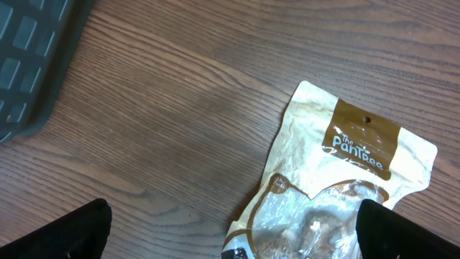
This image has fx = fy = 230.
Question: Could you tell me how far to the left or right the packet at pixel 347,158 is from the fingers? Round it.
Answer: right by 0.11 m

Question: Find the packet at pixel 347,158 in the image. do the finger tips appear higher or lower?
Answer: lower

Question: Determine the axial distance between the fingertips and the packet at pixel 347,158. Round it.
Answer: 0.11 m

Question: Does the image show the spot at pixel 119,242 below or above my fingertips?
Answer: below

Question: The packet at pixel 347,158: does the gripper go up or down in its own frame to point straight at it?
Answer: down

